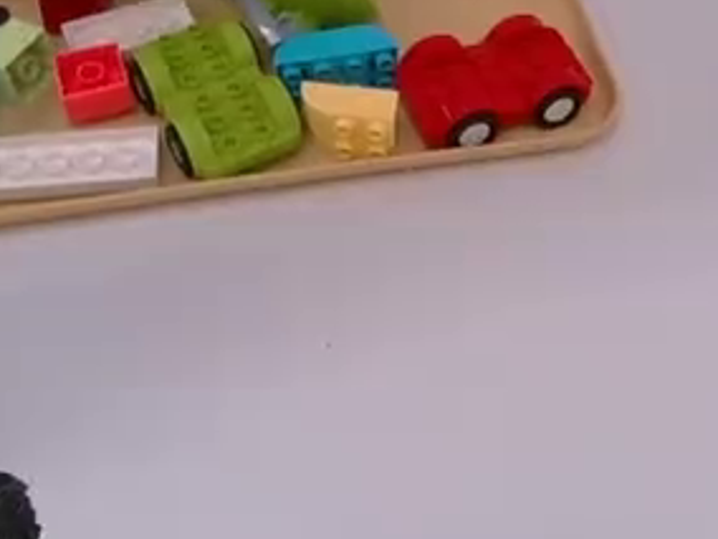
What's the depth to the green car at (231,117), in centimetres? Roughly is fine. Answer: It's roughly 48 centimetres from the lens.
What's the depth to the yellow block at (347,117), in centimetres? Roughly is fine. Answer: It's roughly 48 centimetres from the lens.
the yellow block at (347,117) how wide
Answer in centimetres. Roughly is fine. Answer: My estimate is 4 centimetres.
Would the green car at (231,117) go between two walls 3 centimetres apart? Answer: no
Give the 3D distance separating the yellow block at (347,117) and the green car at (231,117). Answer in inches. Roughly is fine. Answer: Straight line: 2 inches.
